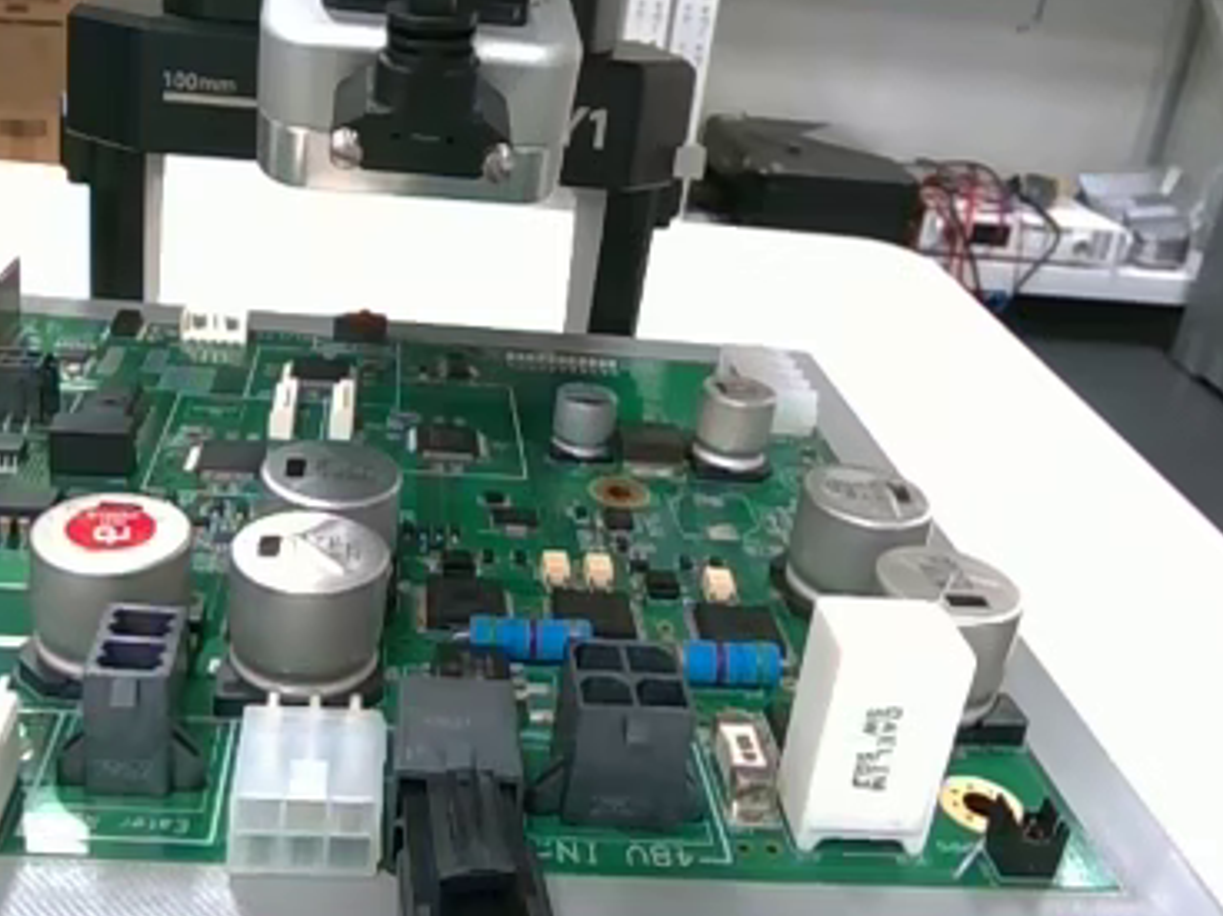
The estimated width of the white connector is 0.015 metres.
